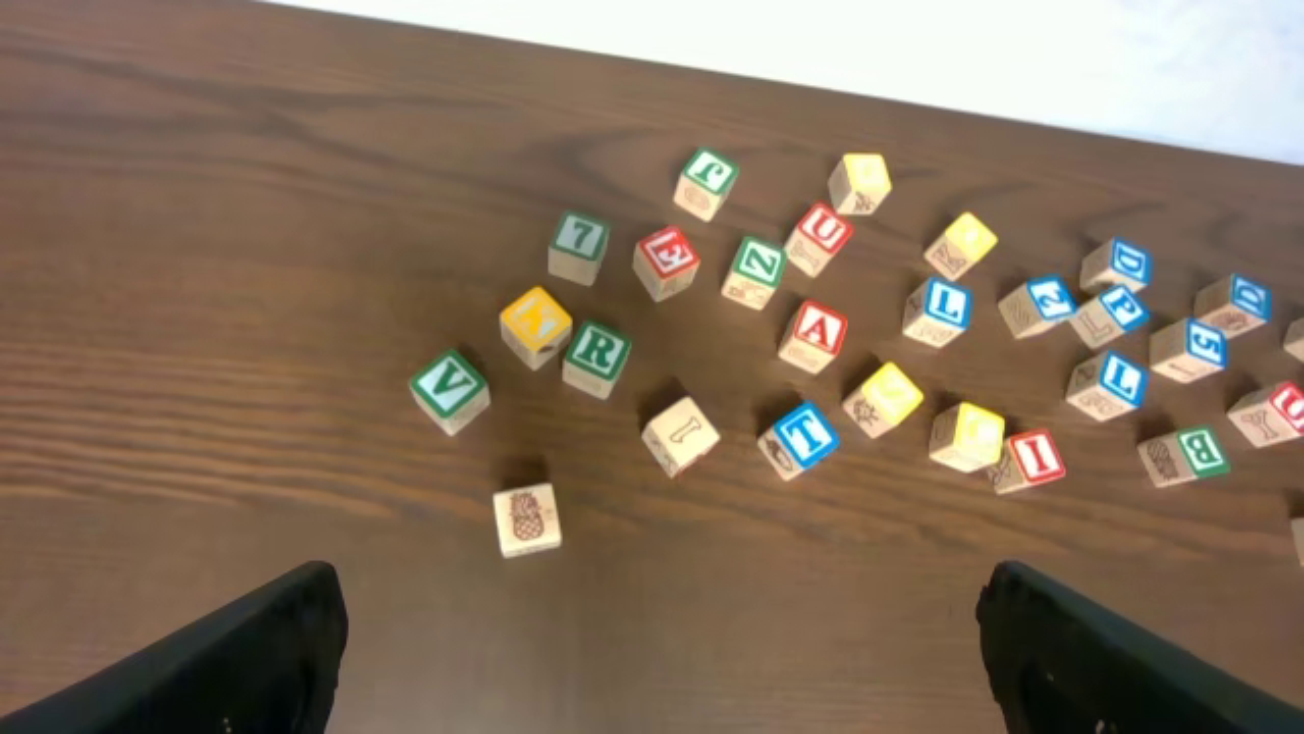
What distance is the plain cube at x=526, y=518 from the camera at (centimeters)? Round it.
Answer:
33 cm
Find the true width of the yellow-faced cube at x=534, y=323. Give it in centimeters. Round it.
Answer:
4 cm
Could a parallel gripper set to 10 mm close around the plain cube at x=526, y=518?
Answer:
No
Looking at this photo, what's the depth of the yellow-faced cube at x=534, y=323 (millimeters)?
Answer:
373 mm
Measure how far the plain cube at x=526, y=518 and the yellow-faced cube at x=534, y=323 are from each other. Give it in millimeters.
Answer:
109 mm
